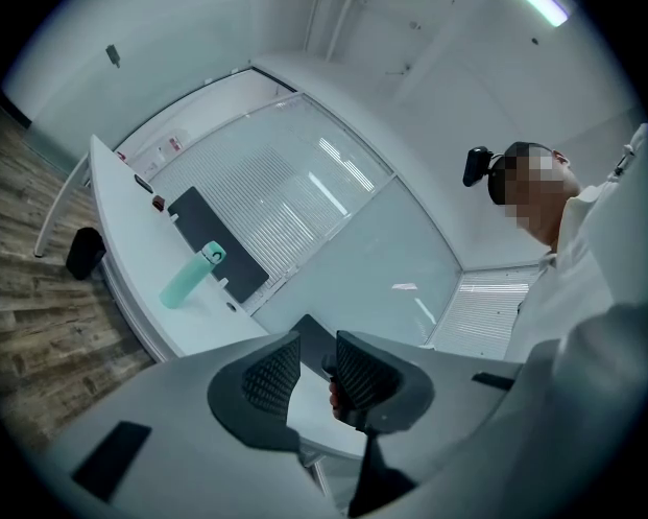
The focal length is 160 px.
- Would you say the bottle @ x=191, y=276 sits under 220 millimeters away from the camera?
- No
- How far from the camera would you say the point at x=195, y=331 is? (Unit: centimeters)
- 37.6 centimeters
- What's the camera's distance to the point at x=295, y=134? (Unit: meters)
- 1.095 meters
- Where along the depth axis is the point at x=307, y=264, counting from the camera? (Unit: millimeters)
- 1008 millimeters
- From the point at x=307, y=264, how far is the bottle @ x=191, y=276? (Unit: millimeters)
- 704 millimeters
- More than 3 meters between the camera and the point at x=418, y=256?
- No
